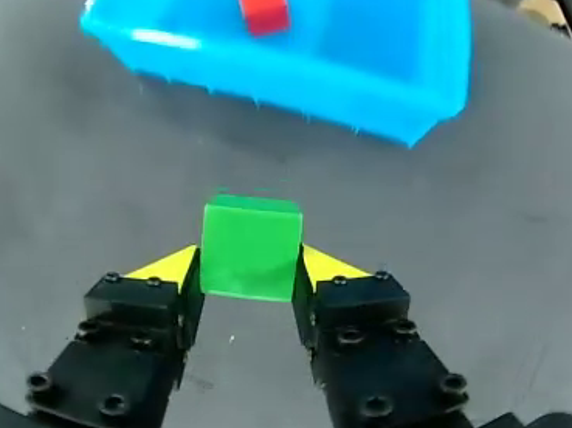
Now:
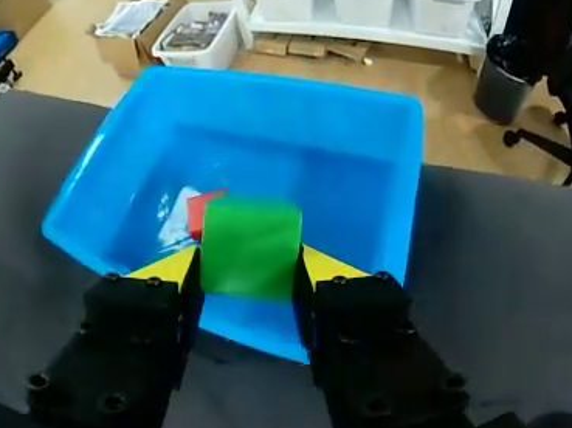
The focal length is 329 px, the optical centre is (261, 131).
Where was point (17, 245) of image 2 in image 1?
[30, 87]
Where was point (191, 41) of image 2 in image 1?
out of view
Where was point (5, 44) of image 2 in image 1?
out of view
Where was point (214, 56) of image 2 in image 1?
out of view
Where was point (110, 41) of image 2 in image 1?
out of view
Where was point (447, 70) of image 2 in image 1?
out of view
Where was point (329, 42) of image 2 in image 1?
out of view
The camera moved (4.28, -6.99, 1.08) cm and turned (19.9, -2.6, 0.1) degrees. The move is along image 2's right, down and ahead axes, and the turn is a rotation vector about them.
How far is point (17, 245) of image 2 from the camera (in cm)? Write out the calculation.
Same point in image 1: (30, 87)
Lens distortion: too large to triangulate
Estimated depth ≈ 26.1 cm
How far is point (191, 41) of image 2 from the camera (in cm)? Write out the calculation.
Same point in image 1: out of view, so can't triangulate
Estimated depth ≈ 145.9 cm
